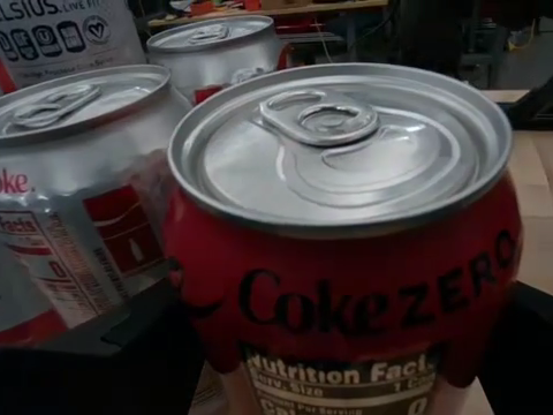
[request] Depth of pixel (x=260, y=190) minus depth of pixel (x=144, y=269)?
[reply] -3.6 centimetres
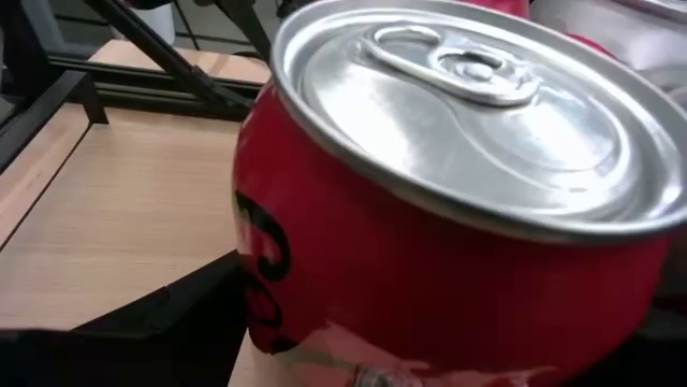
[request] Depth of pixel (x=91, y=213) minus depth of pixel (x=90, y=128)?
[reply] -3.8 centimetres
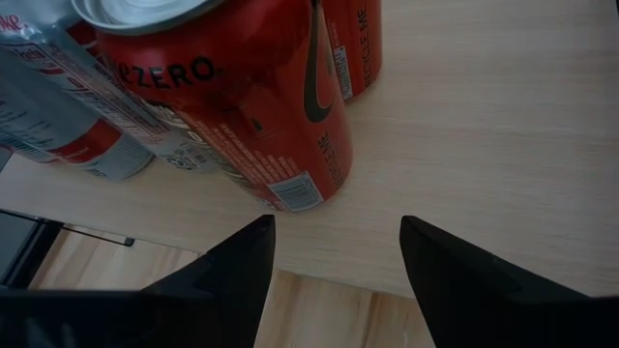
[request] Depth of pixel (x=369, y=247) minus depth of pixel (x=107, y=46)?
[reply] 7.8 centimetres
